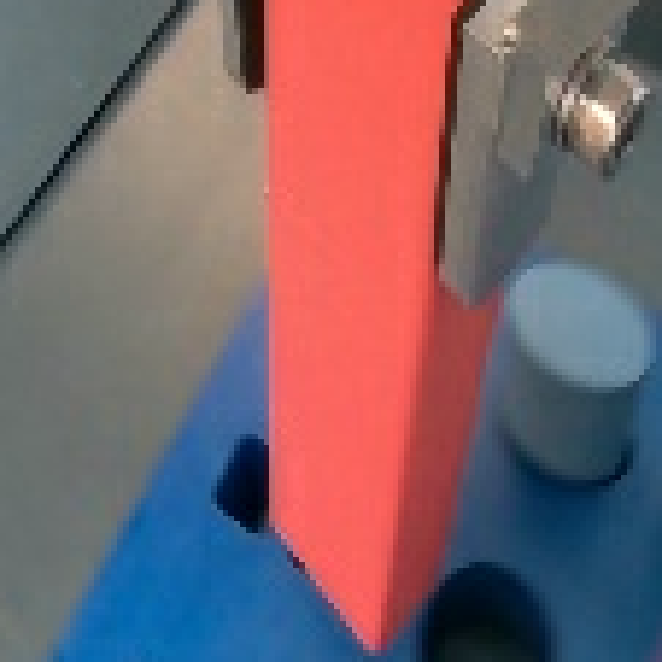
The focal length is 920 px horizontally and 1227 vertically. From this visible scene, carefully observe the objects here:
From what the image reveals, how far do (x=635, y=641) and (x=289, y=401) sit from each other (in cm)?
14.7

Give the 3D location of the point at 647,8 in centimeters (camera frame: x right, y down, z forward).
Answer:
(14.5, -11.1, 41.6)

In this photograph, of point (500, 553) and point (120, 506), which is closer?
point (500, 553)

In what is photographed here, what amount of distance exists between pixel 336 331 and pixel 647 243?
262mm

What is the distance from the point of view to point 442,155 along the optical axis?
0.427 ft

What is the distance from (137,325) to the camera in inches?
16.11

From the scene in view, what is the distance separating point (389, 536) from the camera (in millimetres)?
197

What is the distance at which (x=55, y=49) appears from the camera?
1.466ft

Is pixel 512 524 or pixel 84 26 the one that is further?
pixel 84 26

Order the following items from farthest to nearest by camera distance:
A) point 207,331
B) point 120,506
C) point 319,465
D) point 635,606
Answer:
point 207,331, point 120,506, point 635,606, point 319,465

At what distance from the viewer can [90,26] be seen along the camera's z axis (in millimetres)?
456

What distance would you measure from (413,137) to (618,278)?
0.918 feet

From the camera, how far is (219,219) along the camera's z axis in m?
0.43

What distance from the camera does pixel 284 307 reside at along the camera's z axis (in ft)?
0.60

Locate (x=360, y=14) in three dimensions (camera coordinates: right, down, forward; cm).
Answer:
(0.4, -3.4, 12.9)

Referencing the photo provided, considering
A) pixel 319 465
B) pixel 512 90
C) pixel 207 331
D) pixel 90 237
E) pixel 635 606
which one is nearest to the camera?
pixel 512 90

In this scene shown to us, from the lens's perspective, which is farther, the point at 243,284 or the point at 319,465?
the point at 243,284

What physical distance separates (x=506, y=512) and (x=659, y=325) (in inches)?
3.05

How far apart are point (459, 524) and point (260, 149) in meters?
0.19

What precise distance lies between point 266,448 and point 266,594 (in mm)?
42

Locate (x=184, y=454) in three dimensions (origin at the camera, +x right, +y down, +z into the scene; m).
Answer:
(-0.052, 0.033, 0.328)

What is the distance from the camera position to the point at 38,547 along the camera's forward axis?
374mm

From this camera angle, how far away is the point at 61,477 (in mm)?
385
